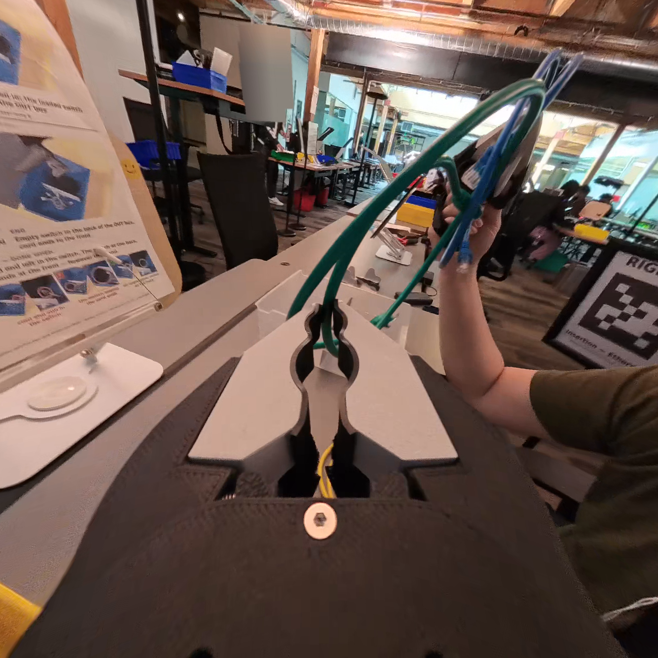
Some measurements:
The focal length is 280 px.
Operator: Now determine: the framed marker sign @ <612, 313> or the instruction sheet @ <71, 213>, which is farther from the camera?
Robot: The framed marker sign is further away.
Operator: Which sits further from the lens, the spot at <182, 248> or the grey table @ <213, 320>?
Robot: The spot at <182, 248> sits farther back.
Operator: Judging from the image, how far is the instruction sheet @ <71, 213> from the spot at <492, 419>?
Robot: Approximately 0.65 meters.
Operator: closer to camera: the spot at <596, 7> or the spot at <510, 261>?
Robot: The spot at <510, 261> is nearer the lens.
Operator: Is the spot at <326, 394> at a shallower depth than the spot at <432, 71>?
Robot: yes
